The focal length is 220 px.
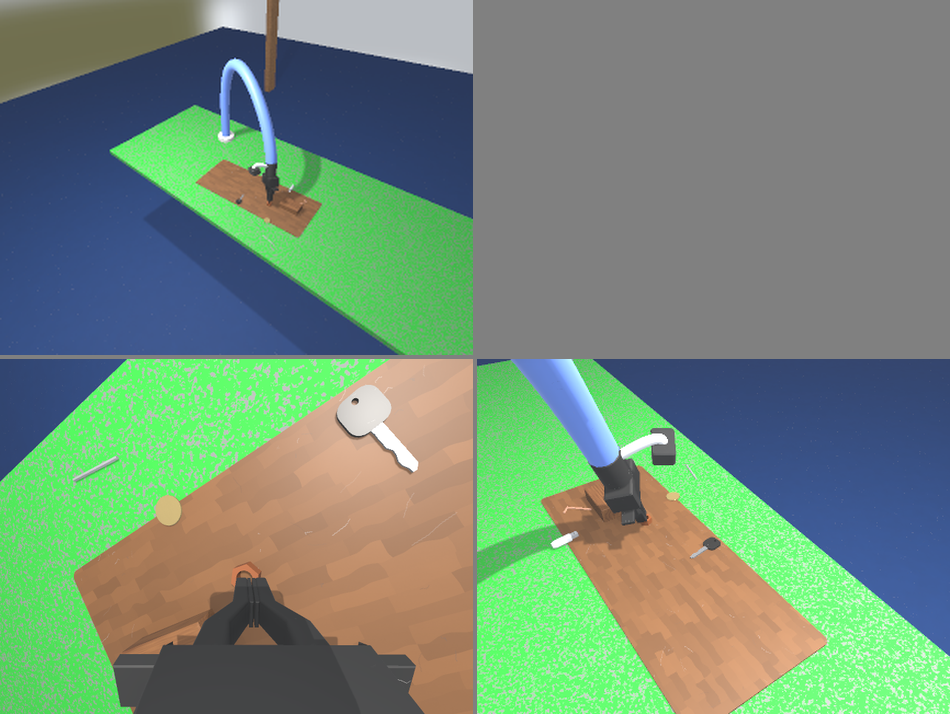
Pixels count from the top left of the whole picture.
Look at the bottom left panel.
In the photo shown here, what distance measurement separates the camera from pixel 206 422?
167 mm

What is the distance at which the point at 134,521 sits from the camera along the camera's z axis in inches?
7.80

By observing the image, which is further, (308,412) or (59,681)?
(59,681)

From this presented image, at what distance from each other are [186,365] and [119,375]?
0.07 metres

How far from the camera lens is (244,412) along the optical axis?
0.16 m

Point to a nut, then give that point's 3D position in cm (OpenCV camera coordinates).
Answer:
[247,567], at (0.8, 2.2, 15.3)

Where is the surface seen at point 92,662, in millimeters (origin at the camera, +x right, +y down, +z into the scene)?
(-155, 135, 233)

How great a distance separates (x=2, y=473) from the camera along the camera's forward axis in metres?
1.61

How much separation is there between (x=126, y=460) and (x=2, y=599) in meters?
0.26

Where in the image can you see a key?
(373, 421)

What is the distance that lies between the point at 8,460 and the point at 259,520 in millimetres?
2253

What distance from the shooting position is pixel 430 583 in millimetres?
128

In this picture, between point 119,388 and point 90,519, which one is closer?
point 119,388

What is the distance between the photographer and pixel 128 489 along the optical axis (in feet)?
0.65

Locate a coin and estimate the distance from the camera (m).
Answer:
[168,510], 0.180 m

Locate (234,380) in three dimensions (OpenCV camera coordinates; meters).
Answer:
(-0.001, -0.113, 0.158)

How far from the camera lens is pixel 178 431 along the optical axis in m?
0.18

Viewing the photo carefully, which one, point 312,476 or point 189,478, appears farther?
point 189,478

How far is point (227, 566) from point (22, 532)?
25.6 cm

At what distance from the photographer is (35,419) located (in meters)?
1.44
